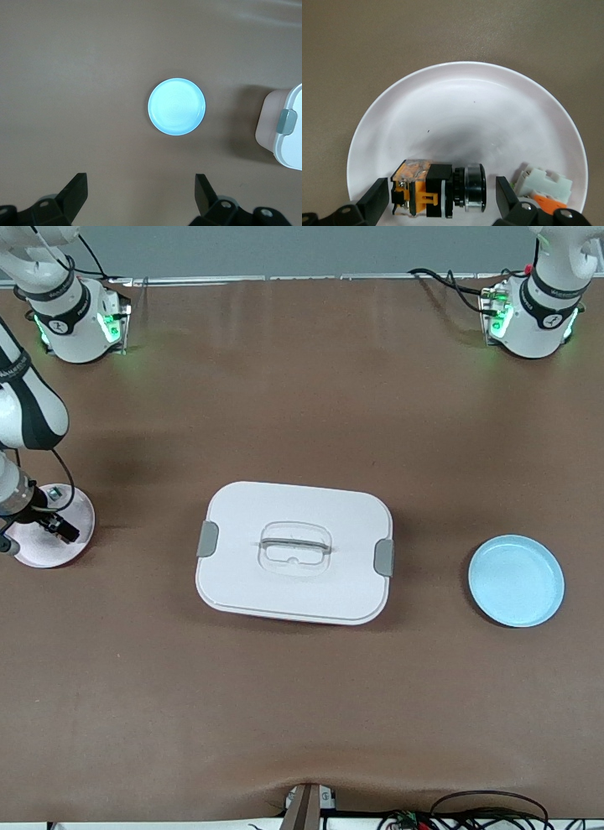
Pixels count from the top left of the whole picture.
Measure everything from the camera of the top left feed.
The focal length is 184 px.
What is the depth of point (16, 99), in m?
0.584
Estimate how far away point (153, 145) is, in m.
0.619
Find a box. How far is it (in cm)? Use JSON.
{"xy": [283, 127], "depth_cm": 46.6}
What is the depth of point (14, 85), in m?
0.579
